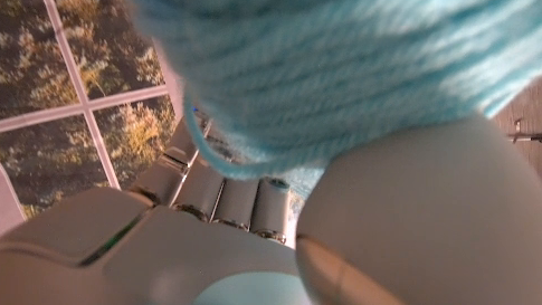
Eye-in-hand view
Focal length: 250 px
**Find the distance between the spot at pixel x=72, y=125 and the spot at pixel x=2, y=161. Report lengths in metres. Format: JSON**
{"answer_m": 0.091}

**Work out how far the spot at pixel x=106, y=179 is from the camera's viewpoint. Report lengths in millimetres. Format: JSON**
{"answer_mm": 369}

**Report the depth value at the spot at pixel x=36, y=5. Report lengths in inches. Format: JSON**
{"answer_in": 13.0}

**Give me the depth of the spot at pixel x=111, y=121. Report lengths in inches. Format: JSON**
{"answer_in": 14.5}

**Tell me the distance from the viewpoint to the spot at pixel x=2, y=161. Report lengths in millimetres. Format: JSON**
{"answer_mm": 315}

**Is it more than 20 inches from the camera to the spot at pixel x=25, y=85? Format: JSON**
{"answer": false}

